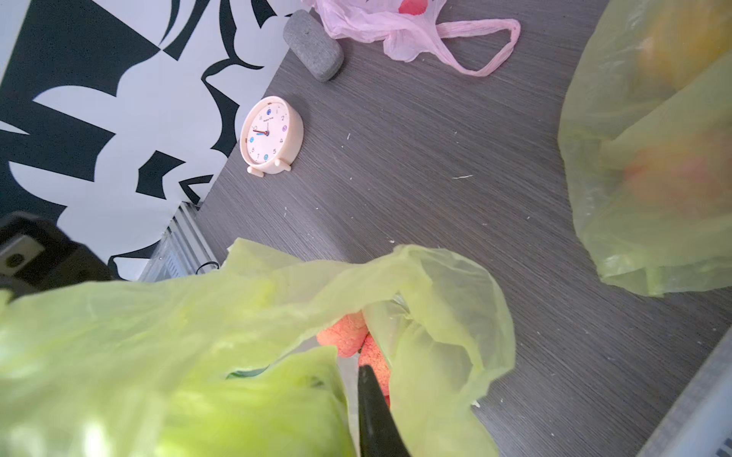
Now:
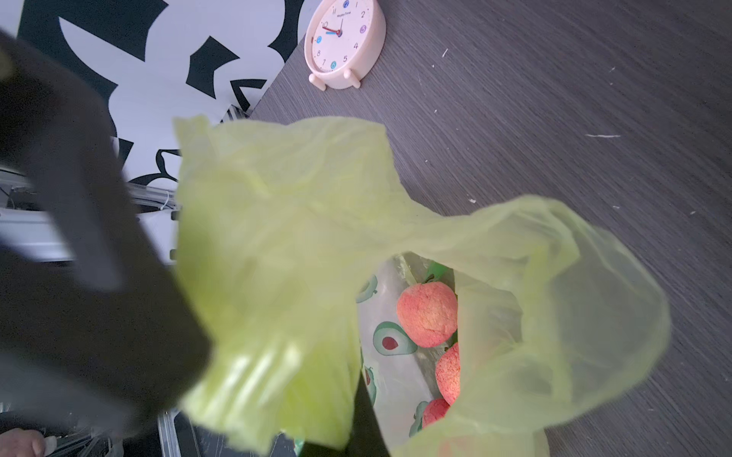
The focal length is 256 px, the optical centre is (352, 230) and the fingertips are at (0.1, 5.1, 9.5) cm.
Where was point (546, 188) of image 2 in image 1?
[438, 220]
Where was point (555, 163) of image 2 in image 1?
[439, 201]
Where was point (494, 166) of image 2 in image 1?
[400, 211]
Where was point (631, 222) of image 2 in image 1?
[496, 232]
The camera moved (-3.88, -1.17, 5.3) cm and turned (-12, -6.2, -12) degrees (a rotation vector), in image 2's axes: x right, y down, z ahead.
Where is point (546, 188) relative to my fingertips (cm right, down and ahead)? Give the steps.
Same point in image 1: (438, 220)
Lens distortion: small
With the camera's turn undone = (438, 220) rotated by (12, 6.2, 12) degrees = (479, 186)
Shift in x = 479 - 546 = -67 px
Pixels from centre = 479 - 352 = 127 px
Depth = (focal length * move right - pixels from centre * move ahead) / shift = (256 * (-3.88) - 127 * 5.3) / (-67) = (-993.28 - 673.1) / (-67) = -1666.38 / (-67) = 24.9 cm
Right of the camera: about 18.9 cm
Down from the camera: about -3.9 cm
From the fingertips = (right, down, depth) - fingertips = (18.9, -3.9, 24.9) - (0.1, 5.1, 9.5) = (18.8, -9.0, 15.4) cm
Would closing now pinch that exact spot? no
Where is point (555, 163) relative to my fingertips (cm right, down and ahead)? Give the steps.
Same point in image 1: (439, 201)
Lens distortion: small
With the camera's turn undone = (439, 201) rotated by (12, 6.2, 12) degrees = (486, 166)
Shift in x = 486 - 555 = -69 px
Pixels from centre = 486 - 352 = 134 px
Depth = (focal length * move right - pixels from centre * move ahead) / shift = (256 * (-3.88) - 134 * 5.3) / (-69) = (-993.28 - 710.2) / (-69) = -1703.48 / (-69) = 24.7 cm
Right of the camera: about 19.6 cm
Down from the camera: about -6.1 cm
From the fingertips = (right, down, depth) - fingertips = (19.6, -6.1, 24.7) - (0.1, 5.1, 9.5) = (19.5, -11.2, 15.2) cm
Would closing now pinch that exact spot? no
